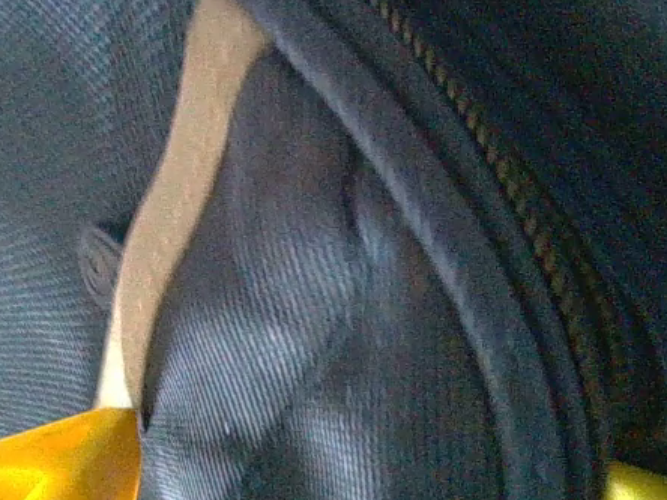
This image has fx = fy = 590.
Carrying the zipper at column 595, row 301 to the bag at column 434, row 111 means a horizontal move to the left in the frame.
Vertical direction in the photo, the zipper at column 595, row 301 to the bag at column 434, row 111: up.
